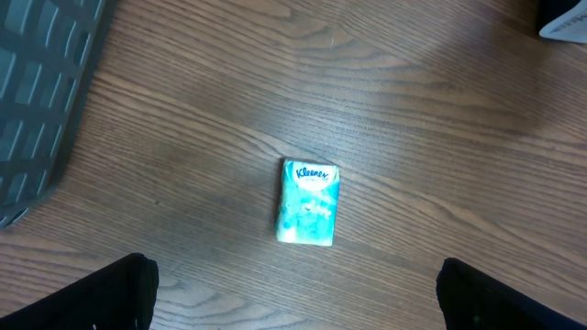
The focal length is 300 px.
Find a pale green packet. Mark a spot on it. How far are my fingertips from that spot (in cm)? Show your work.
Where the fingertips would meet: pixel (291, 271), depth ≈ 9.5 cm
Pale green packet: pixel (310, 179), depth ≈ 26.8 cm
Forward = object depth - fingertip depth = 26.8 - 9.5 = 17.3 cm
Right of the fingertips ≈ 1.5 cm
Down from the fingertips ≈ -2.2 cm
Straight-line distance = sqrt(forward^2 + right^2 + down^2) = sqrt(17.3^2 + 1.5^2 + (-2.2)^2) = 17.5 cm
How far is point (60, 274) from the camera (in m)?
0.272
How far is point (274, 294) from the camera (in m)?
0.299
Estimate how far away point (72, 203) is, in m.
0.270
